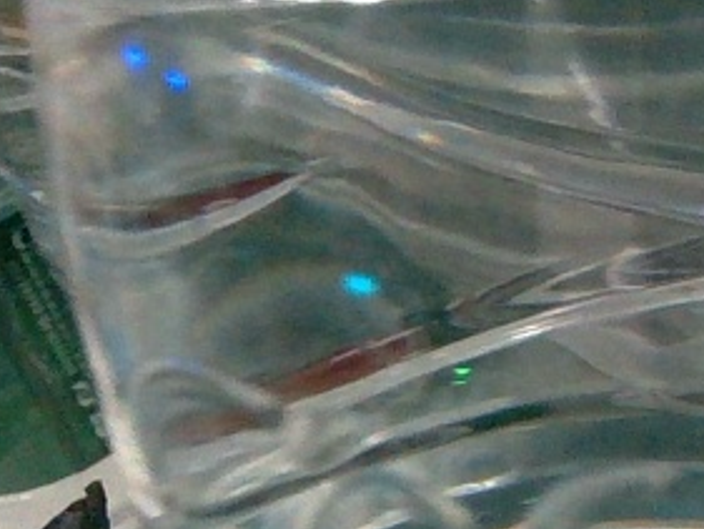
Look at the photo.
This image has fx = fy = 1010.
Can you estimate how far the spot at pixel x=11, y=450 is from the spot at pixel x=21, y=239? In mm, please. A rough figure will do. about 42mm
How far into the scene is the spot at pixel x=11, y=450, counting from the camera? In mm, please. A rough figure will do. about 177mm
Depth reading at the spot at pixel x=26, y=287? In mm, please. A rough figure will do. about 162mm
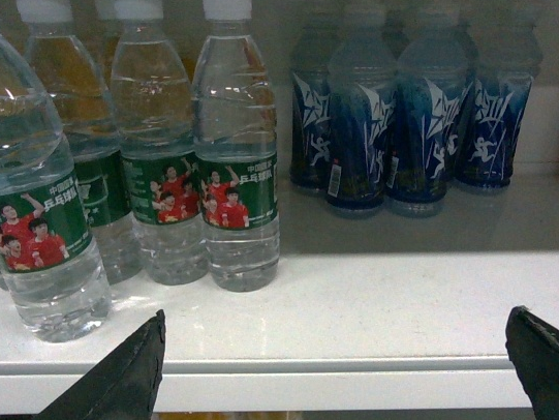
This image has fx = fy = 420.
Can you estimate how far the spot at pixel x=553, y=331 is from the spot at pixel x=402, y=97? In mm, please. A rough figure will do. about 380mm
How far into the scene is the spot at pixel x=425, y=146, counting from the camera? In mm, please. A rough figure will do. about 438mm
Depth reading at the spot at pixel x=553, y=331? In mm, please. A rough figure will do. about 83mm
